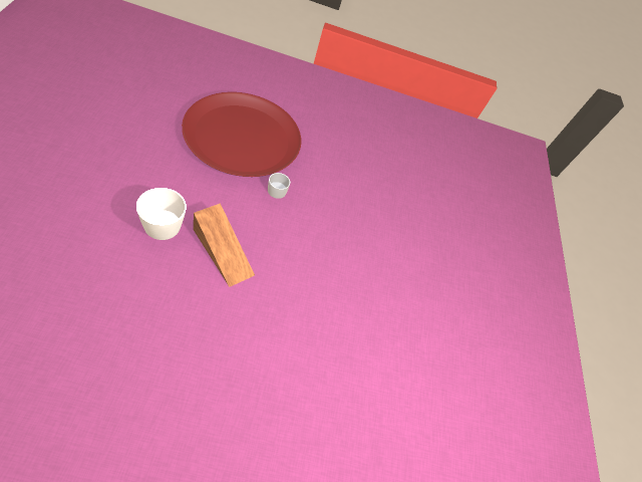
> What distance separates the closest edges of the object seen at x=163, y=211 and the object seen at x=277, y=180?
roughly 6.3 inches
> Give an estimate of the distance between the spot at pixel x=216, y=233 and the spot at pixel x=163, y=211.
roughly 4.1 inches
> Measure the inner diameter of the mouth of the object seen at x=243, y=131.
roughly 8.8 inches
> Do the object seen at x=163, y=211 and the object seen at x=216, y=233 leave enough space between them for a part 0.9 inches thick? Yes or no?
no
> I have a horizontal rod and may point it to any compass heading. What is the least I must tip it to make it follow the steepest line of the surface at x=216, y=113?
roughly 1 degree
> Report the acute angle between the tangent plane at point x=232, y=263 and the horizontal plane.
roughly 20 degrees
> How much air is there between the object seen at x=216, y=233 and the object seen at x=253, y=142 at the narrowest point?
roughly 3.6 inches
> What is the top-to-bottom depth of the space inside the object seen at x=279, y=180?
roughly 0.9 inches
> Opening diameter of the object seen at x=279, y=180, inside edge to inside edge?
roughly 1.4 inches
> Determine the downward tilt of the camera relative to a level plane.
roughly 52 degrees
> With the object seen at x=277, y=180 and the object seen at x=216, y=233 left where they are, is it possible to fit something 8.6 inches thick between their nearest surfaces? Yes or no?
no
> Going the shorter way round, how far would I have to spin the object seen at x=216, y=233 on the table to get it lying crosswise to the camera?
roughly 55 degrees
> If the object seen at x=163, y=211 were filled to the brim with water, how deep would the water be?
roughly 1.8 inches
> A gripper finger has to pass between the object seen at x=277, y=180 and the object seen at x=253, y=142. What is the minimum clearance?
roughly 0.3 inches
